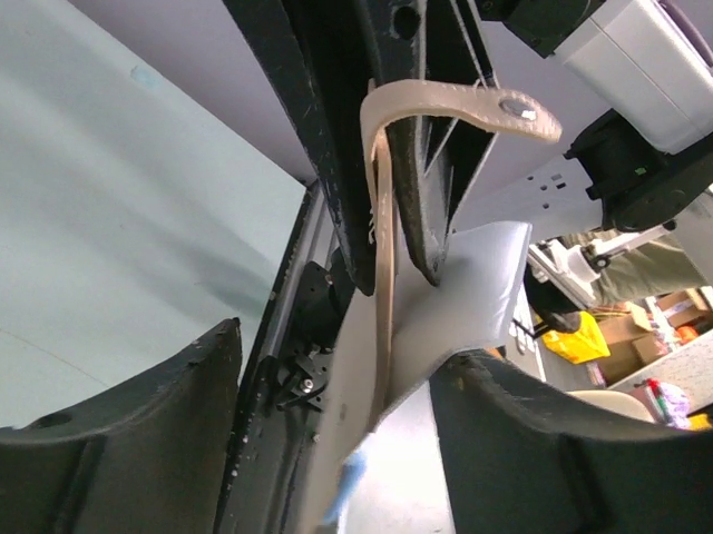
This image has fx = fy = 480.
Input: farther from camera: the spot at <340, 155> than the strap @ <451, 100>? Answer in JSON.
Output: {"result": true}
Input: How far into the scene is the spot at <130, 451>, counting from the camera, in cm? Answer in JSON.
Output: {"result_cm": 5.9}
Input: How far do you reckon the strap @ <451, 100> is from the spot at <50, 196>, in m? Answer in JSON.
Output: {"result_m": 0.430}
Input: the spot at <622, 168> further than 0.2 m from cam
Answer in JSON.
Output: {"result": true}
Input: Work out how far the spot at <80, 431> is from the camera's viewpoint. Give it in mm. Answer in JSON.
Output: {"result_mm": 63}
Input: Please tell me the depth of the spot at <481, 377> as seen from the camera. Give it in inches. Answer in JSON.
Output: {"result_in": 3.8}
